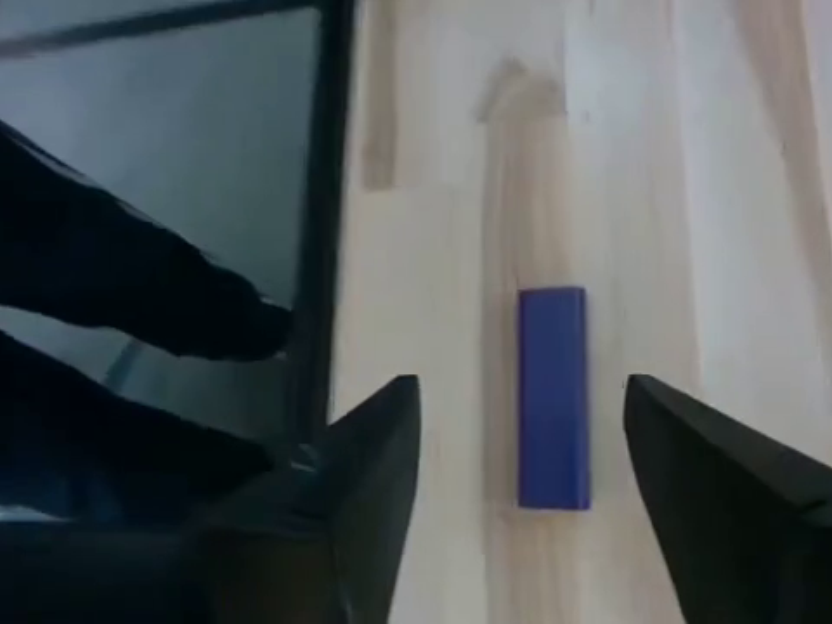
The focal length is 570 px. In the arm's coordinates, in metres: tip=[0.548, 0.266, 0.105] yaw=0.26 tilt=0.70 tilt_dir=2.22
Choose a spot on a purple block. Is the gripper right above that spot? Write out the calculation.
Purple block: at (550, 399)
Spot straight below the gripper: (595, 433)
Gap right in the image ≈ -0.014 m
Gap up in the image ≈ 0.011 m
Image right, in the arm's axes = (cos(yaw), sin(yaw)) = (cos(0.26), sin(0.26)) = (0.966, 0.257)
Image up, in the arm's axes = (-sin(yaw), cos(yaw)) = (-0.257, 0.966)
Move = gap right × image right + gap up × image up = -0.014 × (0.966, 0.257) + 0.011 × (-0.257, 0.966) = (-0.016, 0.007) m
Target = tip + move = (0.548, 0.266) + (-0.016, 0.007) = (0.532, 0.273) m
Length of the move = √((-0.016)² + 0.007²) = 0.017 m
Lined up (within 0.02 m)? 0.017 < 0.02, so yes
